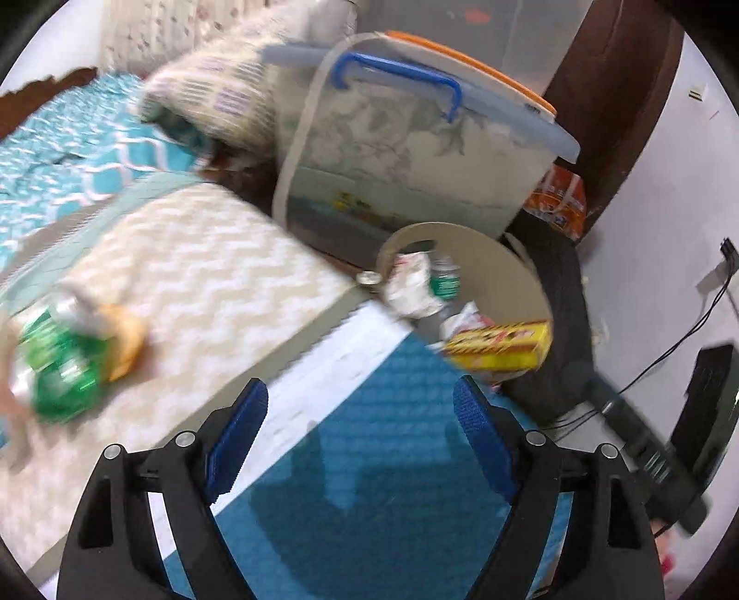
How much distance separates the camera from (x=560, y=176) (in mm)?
762

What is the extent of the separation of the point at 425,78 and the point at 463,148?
0.104m

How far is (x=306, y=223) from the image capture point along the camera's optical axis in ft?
1.680

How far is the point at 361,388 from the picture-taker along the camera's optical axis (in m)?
0.188

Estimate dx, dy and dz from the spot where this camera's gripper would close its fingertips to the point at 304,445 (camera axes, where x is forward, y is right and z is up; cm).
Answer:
(2.8, -3.6, -4.8)

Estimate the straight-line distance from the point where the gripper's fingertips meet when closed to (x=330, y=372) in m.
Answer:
0.065

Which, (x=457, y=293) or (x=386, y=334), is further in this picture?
(x=457, y=293)

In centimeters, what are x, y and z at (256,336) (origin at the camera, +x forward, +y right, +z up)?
(20.0, -7.9, -1.9)

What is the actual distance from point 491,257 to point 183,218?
1.272ft

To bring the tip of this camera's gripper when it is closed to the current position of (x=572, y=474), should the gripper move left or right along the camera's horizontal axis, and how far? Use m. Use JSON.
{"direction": "right", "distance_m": 0.062}

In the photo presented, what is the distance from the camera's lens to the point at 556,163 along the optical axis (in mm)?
745

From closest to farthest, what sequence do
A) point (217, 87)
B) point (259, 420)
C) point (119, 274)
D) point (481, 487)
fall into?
point (259, 420) < point (481, 487) < point (119, 274) < point (217, 87)

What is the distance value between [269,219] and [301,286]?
0.113 meters

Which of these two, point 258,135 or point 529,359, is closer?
point 529,359

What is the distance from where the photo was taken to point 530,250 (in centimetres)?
68.5

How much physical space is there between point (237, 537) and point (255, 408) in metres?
0.102

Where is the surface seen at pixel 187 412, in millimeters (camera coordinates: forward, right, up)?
(155, -116, -68)

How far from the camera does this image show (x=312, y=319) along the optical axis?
0.707 ft

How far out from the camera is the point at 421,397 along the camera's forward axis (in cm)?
18.9

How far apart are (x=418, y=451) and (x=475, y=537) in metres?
0.079

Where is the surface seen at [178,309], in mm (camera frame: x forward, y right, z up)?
(201, -153, 1)

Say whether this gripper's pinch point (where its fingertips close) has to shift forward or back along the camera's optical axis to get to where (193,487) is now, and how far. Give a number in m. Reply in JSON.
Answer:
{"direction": "back", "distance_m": 0.079}

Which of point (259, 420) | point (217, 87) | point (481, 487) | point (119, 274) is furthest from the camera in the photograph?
point (217, 87)

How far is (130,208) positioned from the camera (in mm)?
254

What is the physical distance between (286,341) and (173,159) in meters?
0.476

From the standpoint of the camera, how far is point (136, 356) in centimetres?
16.7

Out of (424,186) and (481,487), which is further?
(424,186)
